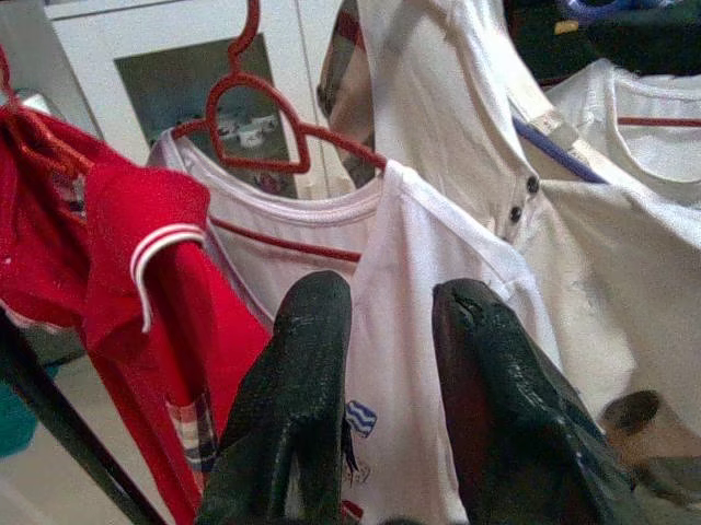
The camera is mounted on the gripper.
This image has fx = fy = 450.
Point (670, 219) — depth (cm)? Depth: 23.7cm.
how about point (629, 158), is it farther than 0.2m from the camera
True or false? True.
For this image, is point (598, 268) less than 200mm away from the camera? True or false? False.
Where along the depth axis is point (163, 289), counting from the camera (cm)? 20.8cm, roughly.
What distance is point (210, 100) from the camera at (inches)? About 11.5in from the camera.
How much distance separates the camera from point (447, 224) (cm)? 24.8cm.
